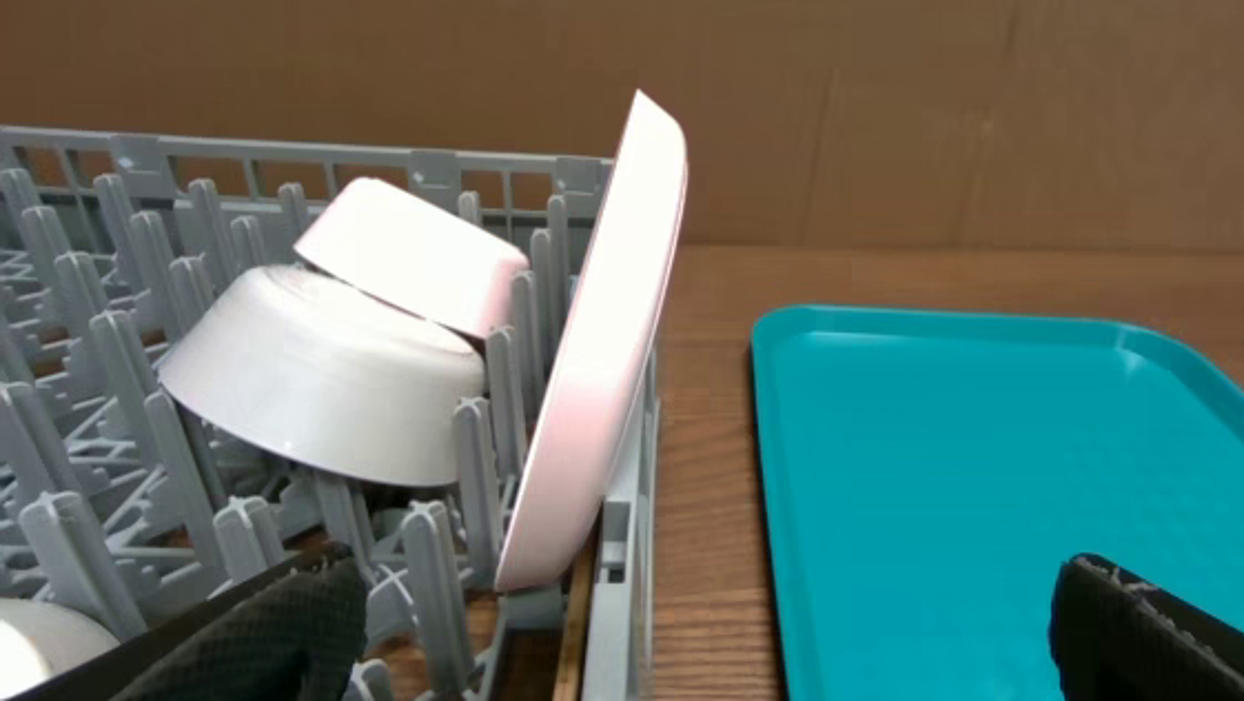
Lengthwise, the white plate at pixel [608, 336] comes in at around 14.4 cm.
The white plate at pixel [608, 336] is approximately 2.2 cm in width.
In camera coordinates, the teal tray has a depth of 40.0 cm.
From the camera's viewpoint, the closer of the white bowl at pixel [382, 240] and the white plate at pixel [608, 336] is the white plate.
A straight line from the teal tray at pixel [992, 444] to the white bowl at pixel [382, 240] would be 33.3 cm long.
